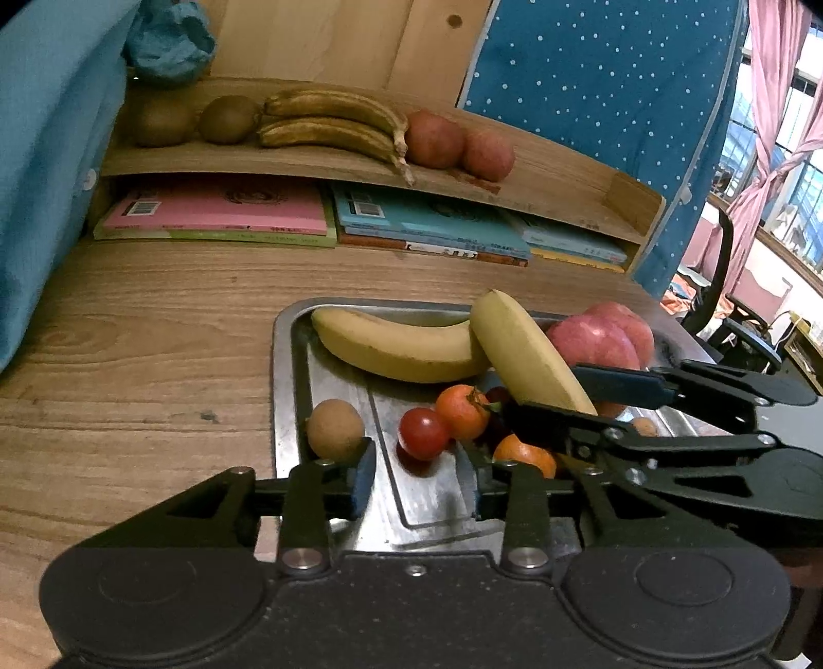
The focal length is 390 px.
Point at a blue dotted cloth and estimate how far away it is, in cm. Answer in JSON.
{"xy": [621, 82], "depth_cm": 40.4}
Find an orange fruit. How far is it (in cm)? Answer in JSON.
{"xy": [510, 449], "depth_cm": 17.8}
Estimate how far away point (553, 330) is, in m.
0.22
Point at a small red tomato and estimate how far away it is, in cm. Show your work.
Position in the image: (424, 433)
Opposite edges: (403, 414), (441, 452)
Span in the image = sqrt((441 - 403)**2 + (452 - 414)**2) = 54 px
Real span ~ 2.5 cm
Depth = focal length * real span / span in the image = 390 * 2.5 / 54 = 18.1 cm
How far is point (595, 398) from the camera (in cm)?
18.8
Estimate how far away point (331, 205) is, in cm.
35.8
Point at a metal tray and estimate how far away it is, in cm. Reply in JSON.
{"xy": [418, 509], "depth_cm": 16.6}
